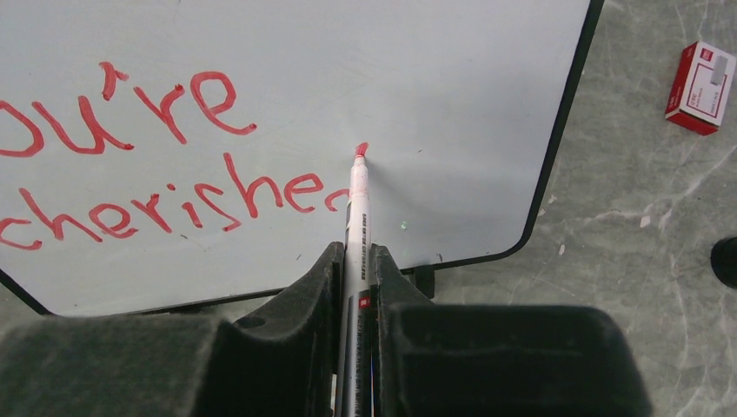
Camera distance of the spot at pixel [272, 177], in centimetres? 18.2 cm
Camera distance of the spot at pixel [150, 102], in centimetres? 14.9 cm
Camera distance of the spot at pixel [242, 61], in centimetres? 14.4 cm
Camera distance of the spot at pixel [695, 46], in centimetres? 31.4 cm
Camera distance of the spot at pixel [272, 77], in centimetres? 15.0 cm
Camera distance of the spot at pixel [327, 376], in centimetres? 9.3 cm
